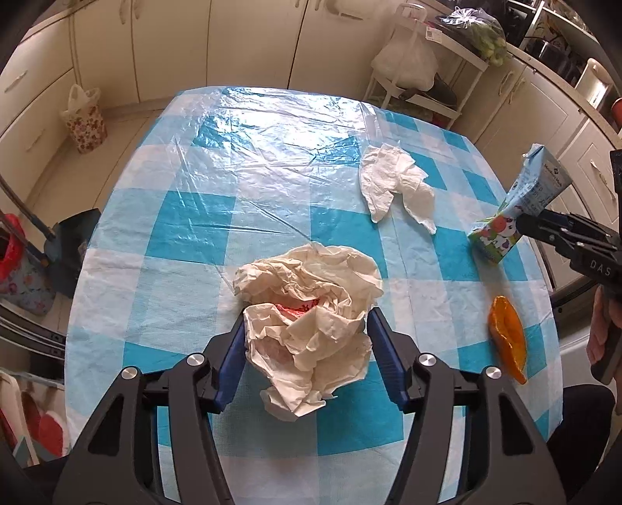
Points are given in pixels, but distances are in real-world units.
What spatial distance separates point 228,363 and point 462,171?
345 millimetres

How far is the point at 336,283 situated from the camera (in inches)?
4.77

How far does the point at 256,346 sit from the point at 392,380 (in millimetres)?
60

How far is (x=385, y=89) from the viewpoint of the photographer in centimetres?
72.3

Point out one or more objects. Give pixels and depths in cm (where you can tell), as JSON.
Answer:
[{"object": "carton", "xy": [521, 194]}, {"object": "white tissue", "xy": [397, 187], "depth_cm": 20.0}, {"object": "orange peel", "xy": [507, 338]}, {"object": "blue-checked table", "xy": [272, 183], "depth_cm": 18.2}, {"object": "crumpled cream paper wad", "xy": [311, 323], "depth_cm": 10.1}, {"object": "floral bag", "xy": [84, 121]}]

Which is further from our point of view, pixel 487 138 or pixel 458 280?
pixel 487 138

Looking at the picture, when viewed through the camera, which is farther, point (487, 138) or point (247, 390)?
point (487, 138)

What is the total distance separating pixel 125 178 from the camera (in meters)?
0.152

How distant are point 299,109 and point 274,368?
0.880ft

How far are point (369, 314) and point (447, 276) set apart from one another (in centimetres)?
10.9

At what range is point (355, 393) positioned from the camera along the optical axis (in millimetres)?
119

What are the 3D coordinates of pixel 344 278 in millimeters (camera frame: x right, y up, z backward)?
(18, -14, -123)

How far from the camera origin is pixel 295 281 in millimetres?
122

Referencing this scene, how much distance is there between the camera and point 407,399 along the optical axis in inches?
2.42

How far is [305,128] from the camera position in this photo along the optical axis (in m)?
0.230

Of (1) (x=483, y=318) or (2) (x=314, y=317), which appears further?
(1) (x=483, y=318)

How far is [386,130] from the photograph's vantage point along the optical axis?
0.875ft

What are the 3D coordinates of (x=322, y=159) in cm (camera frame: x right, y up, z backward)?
(1.2, 8.5, -20.9)
